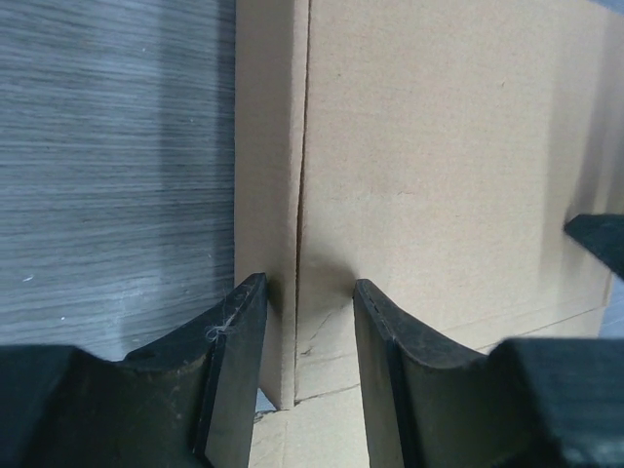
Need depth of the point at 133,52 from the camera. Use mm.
It's about 152 millimeters away.

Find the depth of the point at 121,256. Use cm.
Close to 16.9 centimeters.

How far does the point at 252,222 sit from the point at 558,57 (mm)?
Estimated: 175 millimeters.

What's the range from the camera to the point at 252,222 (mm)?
162 millimeters.

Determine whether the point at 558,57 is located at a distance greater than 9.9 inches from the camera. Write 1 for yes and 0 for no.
0

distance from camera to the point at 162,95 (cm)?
Somewhere near 16.1 centimeters.

